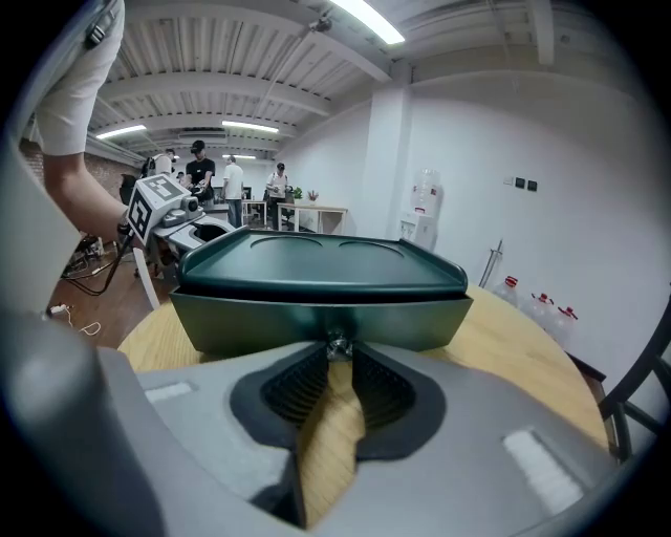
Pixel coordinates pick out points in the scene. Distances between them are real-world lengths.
| the spot at (455, 143) ↔ the spot at (459, 251) distance | 1.1 m |
| farther item, the spot at (415, 205) vs the spot at (341, 219) | the spot at (341, 219) |
| nearest to cam (the spot at (441, 168)|the spot at (268, 162)) | the spot at (441, 168) |
| the spot at (459, 251) depth value | 1.4 m |
| dist the spot at (441, 168) to the spot at (341, 219) | 1.8 m |
| camera-to-spot at (455, 143) distance | 1.1 m |
| the spot at (472, 167) z distance from camera | 1.1 m |
